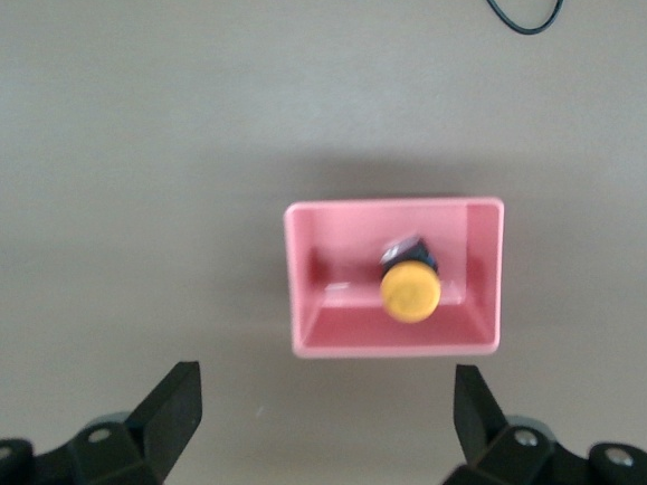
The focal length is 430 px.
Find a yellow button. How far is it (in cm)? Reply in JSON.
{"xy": [410, 284], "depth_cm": 28.7}
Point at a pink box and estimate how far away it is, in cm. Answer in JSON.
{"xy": [339, 239], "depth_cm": 36.5}
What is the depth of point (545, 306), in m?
0.374
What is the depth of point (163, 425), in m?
0.121
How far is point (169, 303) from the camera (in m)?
0.378
